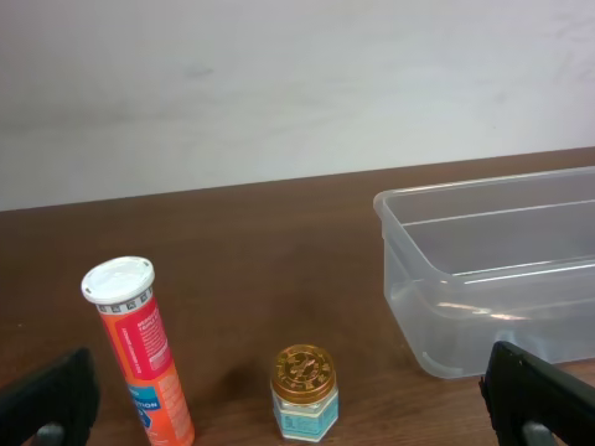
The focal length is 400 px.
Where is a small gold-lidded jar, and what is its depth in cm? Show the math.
Location: (303, 372)
Opposite edges: (273, 393), (337, 393)
Span in pixels = 337 - 273 = 64 px
Physical span ~ 3.9 cm
Depth = focal length * physical span / span in pixels = 400 * 3.9 / 64 = 24.4 cm
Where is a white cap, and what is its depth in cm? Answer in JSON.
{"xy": [118, 279], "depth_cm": 19.7}
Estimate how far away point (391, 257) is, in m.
0.339
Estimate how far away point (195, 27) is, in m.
0.518
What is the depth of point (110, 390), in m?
0.302
